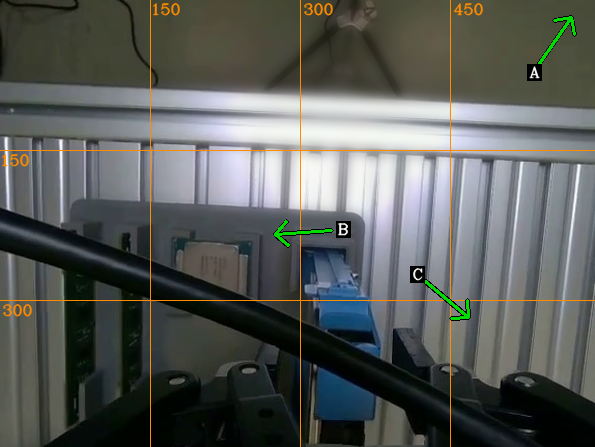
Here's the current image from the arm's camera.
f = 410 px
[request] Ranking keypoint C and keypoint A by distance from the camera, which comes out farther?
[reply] Keypoint A.
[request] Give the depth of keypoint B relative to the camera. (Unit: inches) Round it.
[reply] 11 inches.
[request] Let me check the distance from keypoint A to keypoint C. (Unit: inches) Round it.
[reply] 48 inches.
